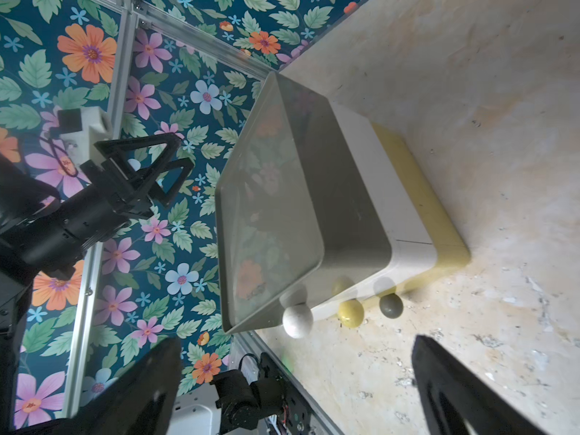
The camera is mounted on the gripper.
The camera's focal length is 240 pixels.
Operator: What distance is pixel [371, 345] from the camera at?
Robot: 14.5 in.
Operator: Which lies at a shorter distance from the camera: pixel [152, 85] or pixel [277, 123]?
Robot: Pixel [277, 123].
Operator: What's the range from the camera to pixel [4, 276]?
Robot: 9.3 in.
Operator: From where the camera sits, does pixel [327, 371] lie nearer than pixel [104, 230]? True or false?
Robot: False.
